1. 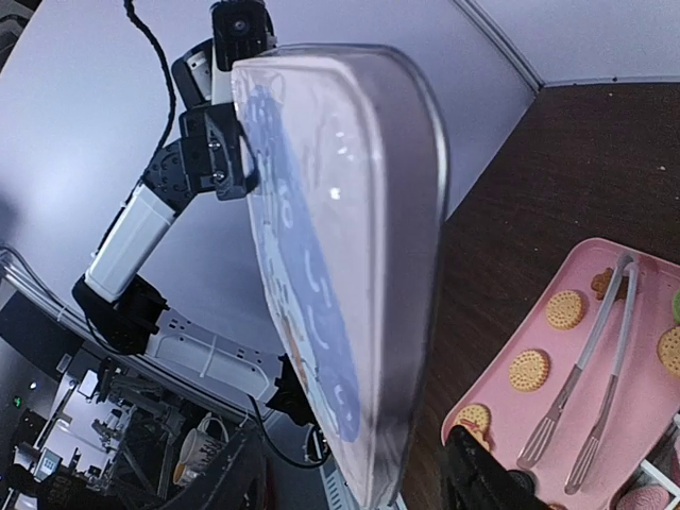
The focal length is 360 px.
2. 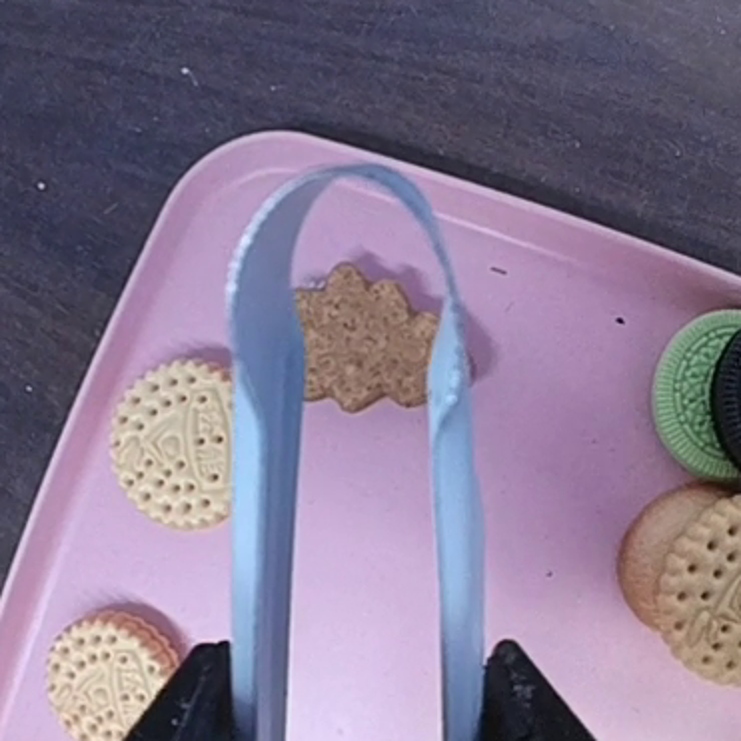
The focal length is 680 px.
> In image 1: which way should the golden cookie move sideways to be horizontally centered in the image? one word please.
left
